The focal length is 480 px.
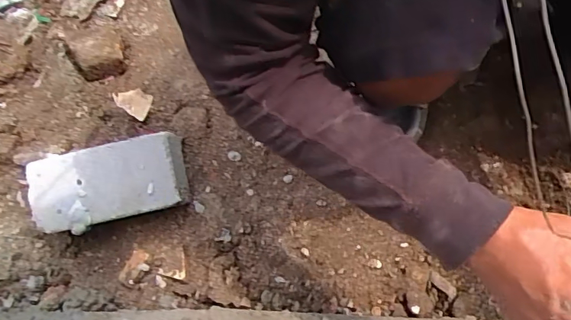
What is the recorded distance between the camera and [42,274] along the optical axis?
26.04 inches

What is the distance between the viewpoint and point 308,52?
1.182 ft

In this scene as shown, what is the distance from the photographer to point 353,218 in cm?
63.1

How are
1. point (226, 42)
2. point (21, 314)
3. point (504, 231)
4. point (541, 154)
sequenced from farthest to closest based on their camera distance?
1. point (541, 154)
2. point (21, 314)
3. point (226, 42)
4. point (504, 231)

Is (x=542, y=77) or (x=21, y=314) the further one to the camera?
(x=542, y=77)

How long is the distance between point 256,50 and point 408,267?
0.39 metres

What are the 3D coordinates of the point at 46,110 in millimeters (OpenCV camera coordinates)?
(-366, -76, 735)

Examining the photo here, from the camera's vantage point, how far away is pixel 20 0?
2.687ft

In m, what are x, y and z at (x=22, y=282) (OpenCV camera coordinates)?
(-0.364, 0.169, 0.663)

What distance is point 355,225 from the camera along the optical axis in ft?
2.06

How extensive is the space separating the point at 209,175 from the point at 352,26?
39.3 centimetres

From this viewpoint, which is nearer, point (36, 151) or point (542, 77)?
point (542, 77)

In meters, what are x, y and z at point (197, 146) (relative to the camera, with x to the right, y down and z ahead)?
(-0.126, -0.019, 0.687)

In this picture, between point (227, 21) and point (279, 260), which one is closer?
point (227, 21)

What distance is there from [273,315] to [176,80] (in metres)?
0.38

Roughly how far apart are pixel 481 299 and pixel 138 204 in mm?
449

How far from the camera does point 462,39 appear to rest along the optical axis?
290 mm

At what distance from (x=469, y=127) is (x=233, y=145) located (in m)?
0.32

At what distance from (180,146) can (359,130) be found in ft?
1.30

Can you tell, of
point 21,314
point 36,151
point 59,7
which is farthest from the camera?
point 59,7

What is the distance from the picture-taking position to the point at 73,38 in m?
0.74

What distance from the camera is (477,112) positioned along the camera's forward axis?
636mm

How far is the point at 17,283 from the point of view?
2.175 feet
